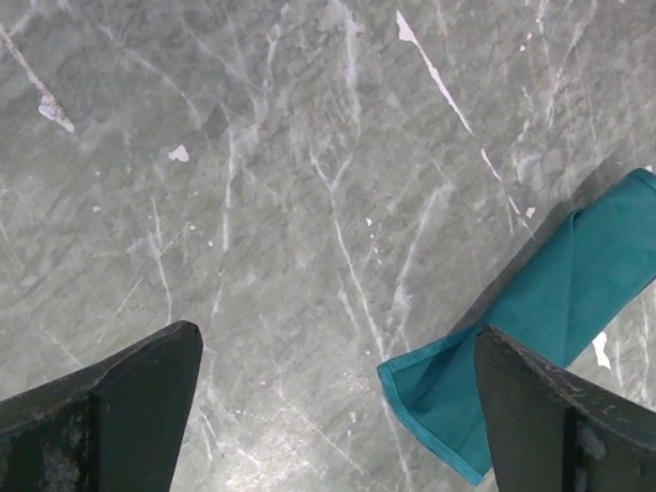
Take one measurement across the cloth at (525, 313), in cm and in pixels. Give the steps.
Physical span ≈ 25.7 cm
Endpoints: (417, 437), (649, 172)
Apparent span = √((649 - 417)² + (437 - 172)²) = 352 px
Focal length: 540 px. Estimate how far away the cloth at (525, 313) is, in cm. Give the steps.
Distance from the camera = focal length × physical span / apparent span = 540 × 25.7 / 352 = 39.4 cm
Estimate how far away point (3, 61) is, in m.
0.322
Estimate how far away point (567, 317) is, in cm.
39.6
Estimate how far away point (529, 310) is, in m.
0.390
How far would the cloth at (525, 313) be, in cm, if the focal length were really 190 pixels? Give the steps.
Distance from the camera = focal length × physical span / apparent span = 190 × 25.7 / 352 = 13.9 cm
